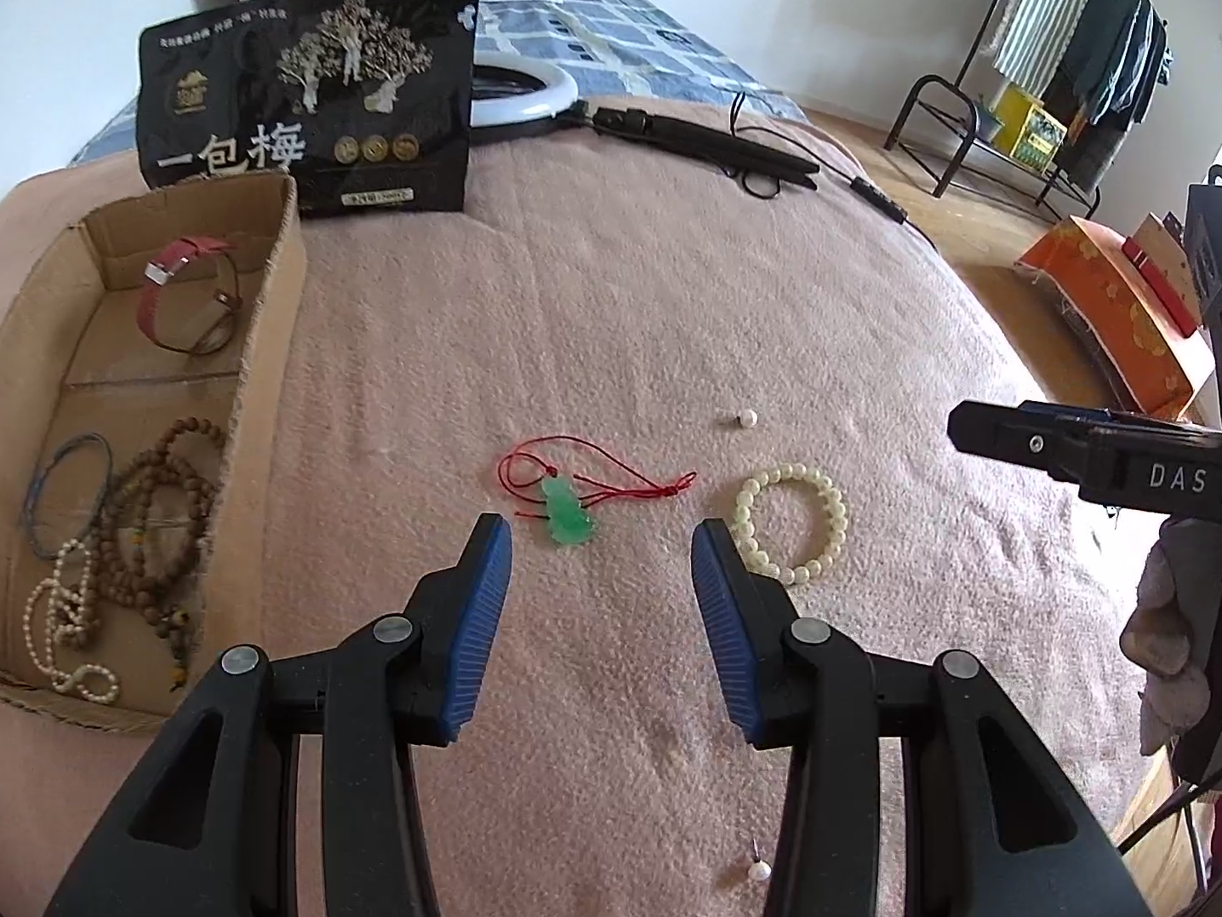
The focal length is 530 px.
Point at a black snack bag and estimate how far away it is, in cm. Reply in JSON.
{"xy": [347, 88], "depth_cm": 24.7}
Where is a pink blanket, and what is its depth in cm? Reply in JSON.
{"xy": [607, 291], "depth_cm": 29.3}
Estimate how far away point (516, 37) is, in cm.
64.2
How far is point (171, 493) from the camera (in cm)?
16.6
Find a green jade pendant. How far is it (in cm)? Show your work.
Position in the image: (569, 522)
Opposite edges: (561, 477), (576, 544)
Span in pixels = sqrt((576 - 561)^2 + (544 - 477)^2) = 69 px
True span ≈ 2.8 cm
Depth = focal length * true span / span in pixels = 530 * 2.8 / 69 = 21.5 cm
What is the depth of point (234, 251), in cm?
24.1
